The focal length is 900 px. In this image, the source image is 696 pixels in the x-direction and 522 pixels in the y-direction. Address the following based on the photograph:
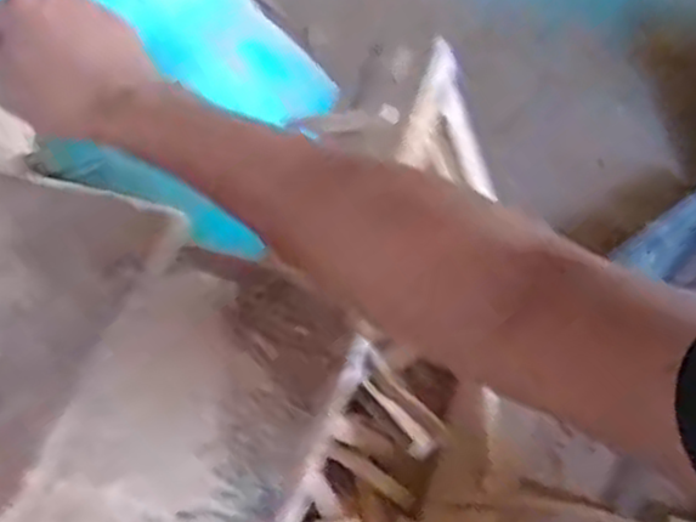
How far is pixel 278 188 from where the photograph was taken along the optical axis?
0.497 m

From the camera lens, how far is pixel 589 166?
172.8cm

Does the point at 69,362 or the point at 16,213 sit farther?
the point at 16,213

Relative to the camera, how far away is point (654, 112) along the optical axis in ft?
5.100

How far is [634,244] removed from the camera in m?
1.436

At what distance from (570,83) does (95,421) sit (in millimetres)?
1361

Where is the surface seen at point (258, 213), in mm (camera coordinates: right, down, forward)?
(-47, -26, 513)

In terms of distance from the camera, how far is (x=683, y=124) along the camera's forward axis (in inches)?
57.02

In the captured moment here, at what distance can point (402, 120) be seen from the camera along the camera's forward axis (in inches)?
38.39

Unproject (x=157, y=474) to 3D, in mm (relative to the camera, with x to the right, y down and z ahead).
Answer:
(-98, 112, 494)

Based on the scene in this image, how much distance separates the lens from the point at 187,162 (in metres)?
0.522

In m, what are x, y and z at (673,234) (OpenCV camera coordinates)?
(0.528, -0.043, 1.398)

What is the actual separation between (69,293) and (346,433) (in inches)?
30.64

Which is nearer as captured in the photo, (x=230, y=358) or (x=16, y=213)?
(x=230, y=358)

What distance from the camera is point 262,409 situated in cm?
51.3

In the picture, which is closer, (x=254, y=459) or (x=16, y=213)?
(x=254, y=459)

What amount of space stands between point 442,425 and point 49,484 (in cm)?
82.0

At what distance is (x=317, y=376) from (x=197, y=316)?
0.078 m

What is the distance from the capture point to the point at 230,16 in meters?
1.336

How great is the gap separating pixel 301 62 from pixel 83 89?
3.117ft

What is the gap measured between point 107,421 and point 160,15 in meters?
0.852
